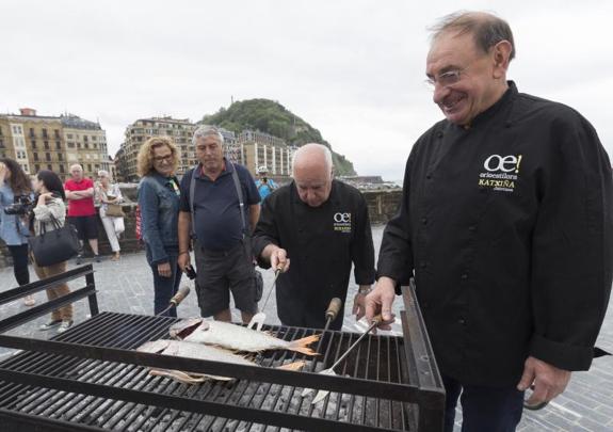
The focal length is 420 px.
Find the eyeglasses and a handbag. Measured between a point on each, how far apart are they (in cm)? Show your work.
Eyeglasses: pixel (446, 78), depth: about 124.0 cm
Handbag: pixel (54, 243), depth: about 290.1 cm
Offset in the image plane: about 223.5 cm
Depth offset = 290.1 - 124.0 = 166.1 cm
Straight-line distance = sqrt(offset in the image plane^2 + depth offset^2) = sqrt(223.5^2 + 166.1^2) = 278.5 cm
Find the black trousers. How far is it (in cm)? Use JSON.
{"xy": [20, 262], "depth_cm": 344.1}
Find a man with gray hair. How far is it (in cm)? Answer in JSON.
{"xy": [219, 228], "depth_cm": 238.7}
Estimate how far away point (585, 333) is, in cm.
110.5
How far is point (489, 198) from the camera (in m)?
1.215
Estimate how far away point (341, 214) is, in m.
1.921
